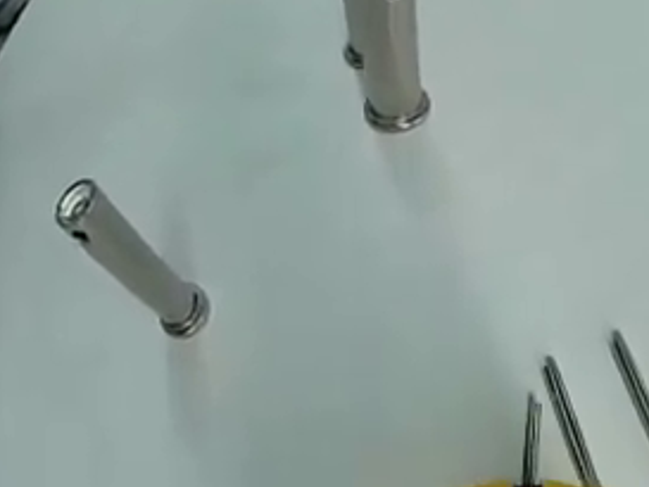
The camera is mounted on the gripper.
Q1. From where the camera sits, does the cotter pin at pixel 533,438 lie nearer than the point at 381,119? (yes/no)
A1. yes

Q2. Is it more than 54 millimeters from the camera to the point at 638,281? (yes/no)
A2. yes

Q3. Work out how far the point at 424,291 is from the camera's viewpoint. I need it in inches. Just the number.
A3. 5.9

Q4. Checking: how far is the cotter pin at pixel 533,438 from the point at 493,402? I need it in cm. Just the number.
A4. 1.5

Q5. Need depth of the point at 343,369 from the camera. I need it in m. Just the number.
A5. 0.144

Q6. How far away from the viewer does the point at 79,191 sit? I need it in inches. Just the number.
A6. 4.5

